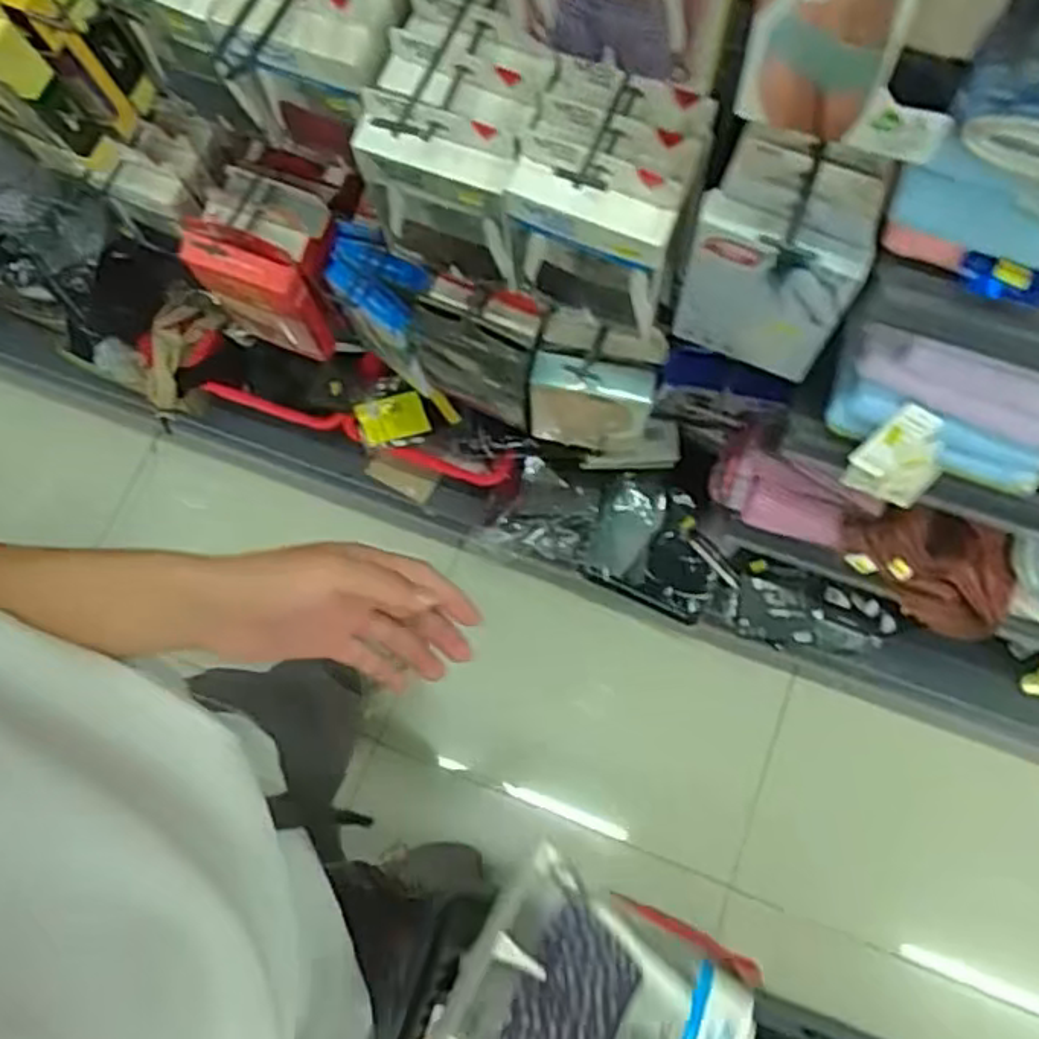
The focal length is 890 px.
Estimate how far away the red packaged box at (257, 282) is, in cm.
108.1
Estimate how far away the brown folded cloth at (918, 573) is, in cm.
106.3
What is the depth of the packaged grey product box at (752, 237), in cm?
71.5
